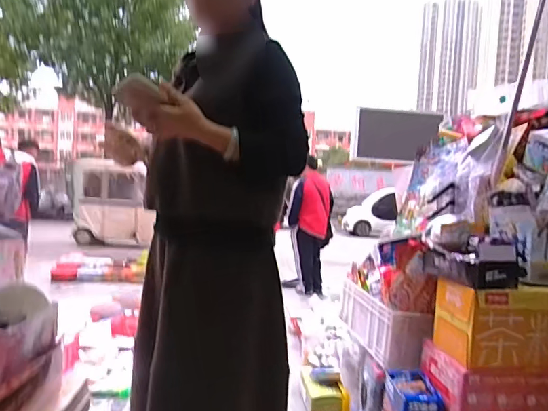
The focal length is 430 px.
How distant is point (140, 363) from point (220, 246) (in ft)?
1.265

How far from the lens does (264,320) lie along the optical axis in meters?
0.898

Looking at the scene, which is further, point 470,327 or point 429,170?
point 429,170

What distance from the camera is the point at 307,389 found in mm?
1926

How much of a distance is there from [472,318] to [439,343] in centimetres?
17.0

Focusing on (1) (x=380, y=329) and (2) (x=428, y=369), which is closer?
(2) (x=428, y=369)

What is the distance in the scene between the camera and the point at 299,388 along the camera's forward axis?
78.76 inches

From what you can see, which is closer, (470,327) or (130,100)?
(130,100)

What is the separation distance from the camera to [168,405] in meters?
0.824

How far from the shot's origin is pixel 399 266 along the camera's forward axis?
1403mm

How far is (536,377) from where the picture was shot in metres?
1.114

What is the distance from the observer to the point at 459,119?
1910 millimetres

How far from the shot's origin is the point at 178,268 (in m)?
0.877

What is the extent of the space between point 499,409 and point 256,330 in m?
0.734

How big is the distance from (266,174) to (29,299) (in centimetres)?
53.2

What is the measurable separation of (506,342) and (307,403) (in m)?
1.023

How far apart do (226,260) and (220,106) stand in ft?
1.070

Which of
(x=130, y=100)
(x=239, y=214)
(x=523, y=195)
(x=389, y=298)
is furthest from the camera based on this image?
(x=389, y=298)

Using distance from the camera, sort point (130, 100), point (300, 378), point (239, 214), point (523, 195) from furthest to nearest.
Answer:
point (300, 378) → point (523, 195) → point (239, 214) → point (130, 100)

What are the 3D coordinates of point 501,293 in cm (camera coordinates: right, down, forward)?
(60.0, 23.1, 112.2)

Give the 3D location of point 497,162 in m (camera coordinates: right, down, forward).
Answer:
(0.712, -0.137, 1.359)

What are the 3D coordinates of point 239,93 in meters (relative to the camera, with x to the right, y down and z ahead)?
(-0.071, -0.234, 0.902)

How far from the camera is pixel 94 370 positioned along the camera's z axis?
1.980 metres
